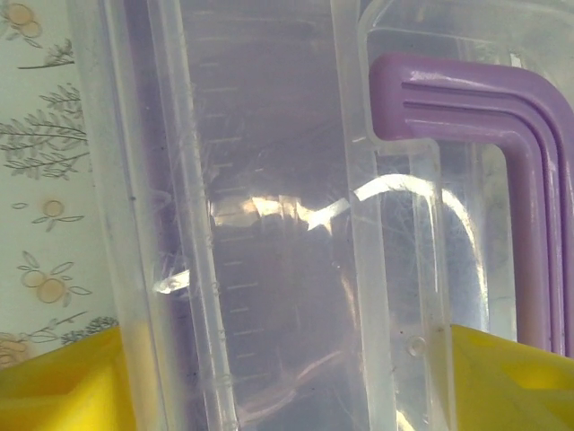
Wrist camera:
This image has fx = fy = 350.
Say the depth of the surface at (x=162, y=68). roughly 179 mm
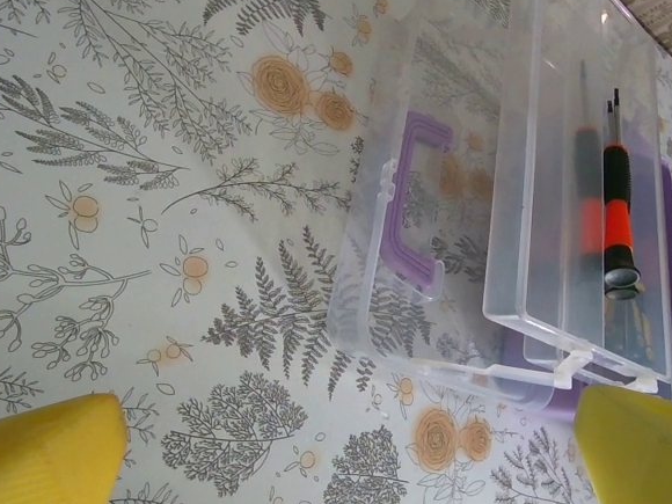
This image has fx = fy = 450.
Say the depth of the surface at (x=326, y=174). roughly 291 mm
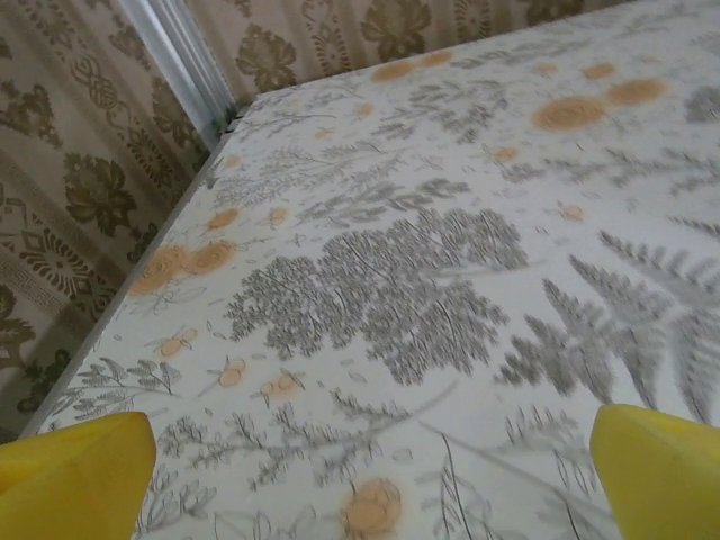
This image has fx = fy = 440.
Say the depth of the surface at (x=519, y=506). roughly 134 mm
